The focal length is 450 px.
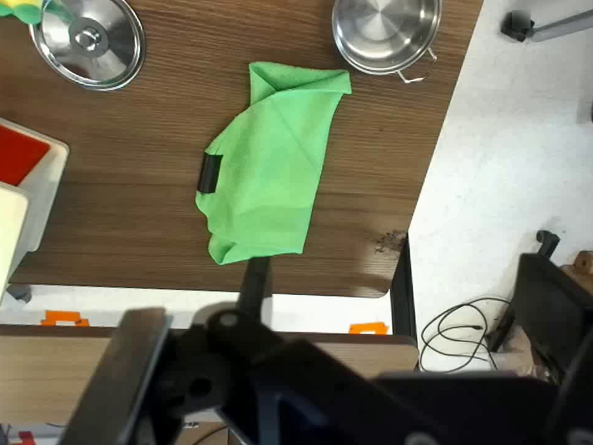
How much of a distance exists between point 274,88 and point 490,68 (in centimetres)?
84.2

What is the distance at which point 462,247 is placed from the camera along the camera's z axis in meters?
1.395

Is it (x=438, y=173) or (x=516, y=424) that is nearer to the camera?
(x=516, y=424)

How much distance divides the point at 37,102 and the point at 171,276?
0.806 feet

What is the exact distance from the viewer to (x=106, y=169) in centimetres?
50.2

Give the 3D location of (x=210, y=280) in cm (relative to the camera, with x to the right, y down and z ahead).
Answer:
(-11.1, 7.5, 59.6)

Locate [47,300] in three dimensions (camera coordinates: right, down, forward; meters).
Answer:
(-0.781, 0.244, 1.468)

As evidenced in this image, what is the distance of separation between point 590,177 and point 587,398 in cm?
144.3

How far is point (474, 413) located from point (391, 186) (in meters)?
0.455

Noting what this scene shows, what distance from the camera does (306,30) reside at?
427 millimetres

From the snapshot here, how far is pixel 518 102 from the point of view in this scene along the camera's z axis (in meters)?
1.133

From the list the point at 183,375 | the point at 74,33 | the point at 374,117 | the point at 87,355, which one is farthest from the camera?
the point at 87,355

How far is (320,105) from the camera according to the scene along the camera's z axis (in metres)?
0.450

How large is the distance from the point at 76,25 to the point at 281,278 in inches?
14.03

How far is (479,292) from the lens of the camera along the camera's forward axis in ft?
4.943

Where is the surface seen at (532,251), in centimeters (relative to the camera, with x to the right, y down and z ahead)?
(75.5, 9.4, 141.5)

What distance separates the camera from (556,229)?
1.367m

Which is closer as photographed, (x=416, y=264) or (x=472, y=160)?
(x=472, y=160)

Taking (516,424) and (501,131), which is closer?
(516,424)

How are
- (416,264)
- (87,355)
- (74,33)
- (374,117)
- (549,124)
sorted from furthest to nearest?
1. (416,264)
2. (549,124)
3. (87,355)
4. (374,117)
5. (74,33)

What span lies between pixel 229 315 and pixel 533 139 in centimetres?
128.6

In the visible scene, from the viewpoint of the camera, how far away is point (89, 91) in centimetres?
45.4

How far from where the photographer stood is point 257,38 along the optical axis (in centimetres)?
43.0
